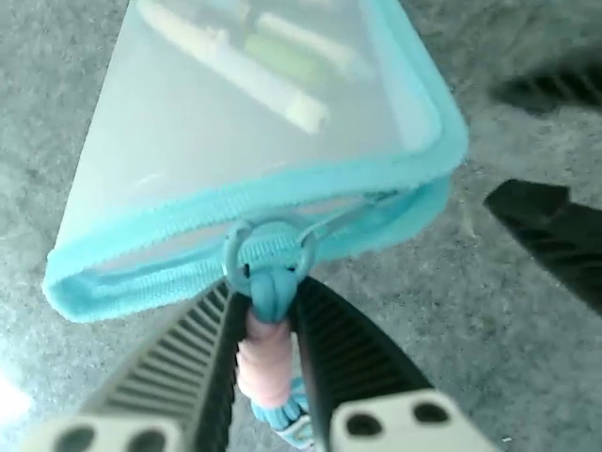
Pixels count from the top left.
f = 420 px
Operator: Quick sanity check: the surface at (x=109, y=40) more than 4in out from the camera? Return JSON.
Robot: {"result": true}
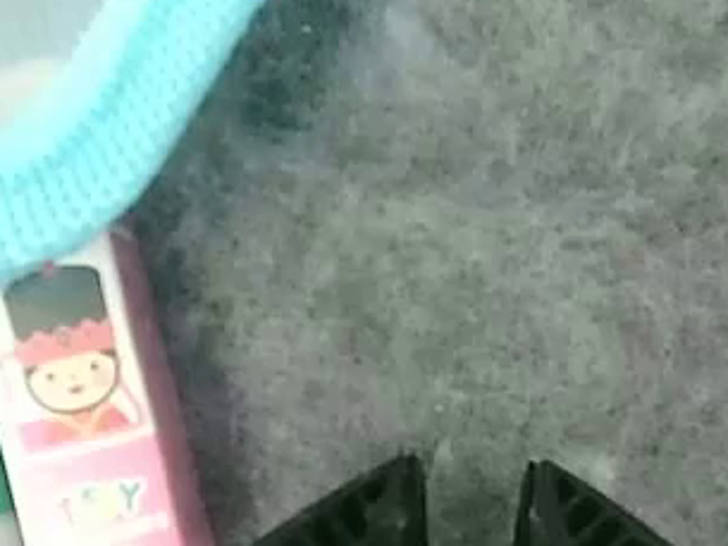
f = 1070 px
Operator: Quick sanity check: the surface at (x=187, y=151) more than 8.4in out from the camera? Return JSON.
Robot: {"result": false}
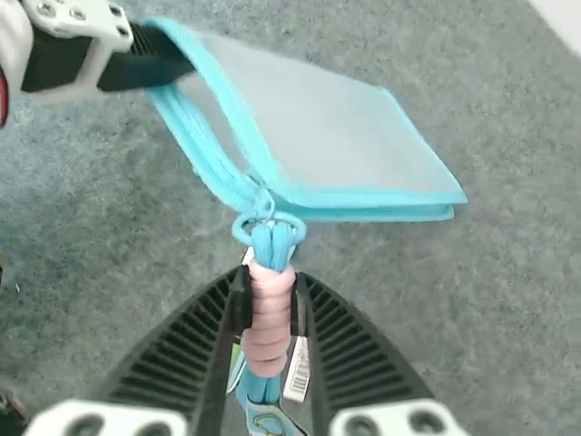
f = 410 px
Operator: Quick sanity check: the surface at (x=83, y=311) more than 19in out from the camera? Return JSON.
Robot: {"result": false}
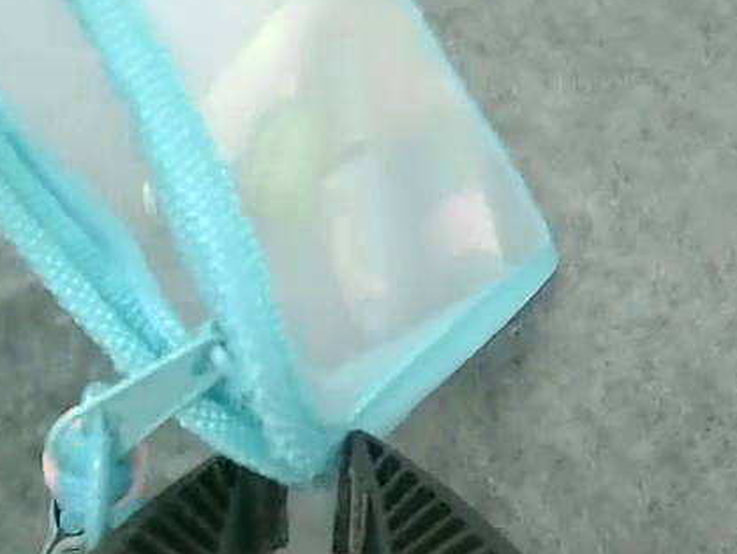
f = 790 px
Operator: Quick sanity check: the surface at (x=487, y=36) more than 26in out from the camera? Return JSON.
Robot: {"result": false}
